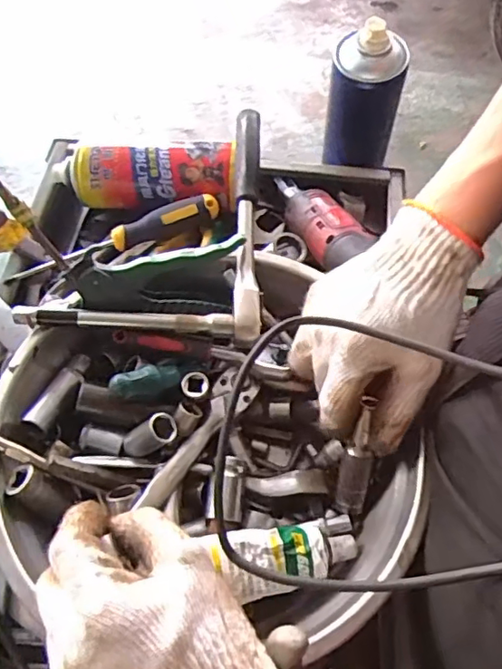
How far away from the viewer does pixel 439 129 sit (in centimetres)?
184.8

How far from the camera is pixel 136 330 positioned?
397 mm

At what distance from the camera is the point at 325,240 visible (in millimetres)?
480

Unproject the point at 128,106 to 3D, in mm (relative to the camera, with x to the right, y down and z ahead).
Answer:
(-387, -719, 1809)

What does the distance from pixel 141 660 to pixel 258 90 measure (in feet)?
6.283

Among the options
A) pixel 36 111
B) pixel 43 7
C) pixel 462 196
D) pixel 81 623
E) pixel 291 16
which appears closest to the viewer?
pixel 81 623

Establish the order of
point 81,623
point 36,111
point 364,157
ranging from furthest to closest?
point 36,111
point 364,157
point 81,623

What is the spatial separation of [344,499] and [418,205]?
0.191 meters

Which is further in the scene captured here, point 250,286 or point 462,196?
point 250,286

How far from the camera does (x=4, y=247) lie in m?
0.390

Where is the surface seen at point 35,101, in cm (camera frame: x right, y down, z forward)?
(-62.3, -67.5, 165.5)

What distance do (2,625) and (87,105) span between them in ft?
5.520

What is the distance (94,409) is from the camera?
382mm

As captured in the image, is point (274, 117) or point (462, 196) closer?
point (462, 196)

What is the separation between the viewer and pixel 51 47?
1.545 metres

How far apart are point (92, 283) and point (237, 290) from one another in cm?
9.8

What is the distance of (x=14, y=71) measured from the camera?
151.3cm

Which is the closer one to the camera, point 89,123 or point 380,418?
point 380,418

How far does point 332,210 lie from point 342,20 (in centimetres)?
213.5

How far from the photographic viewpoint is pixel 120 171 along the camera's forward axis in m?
0.529

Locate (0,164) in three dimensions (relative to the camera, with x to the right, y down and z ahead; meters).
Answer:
(-0.743, -0.504, 1.699)

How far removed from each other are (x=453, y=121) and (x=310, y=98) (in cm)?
47.5

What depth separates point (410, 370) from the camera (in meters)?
0.332
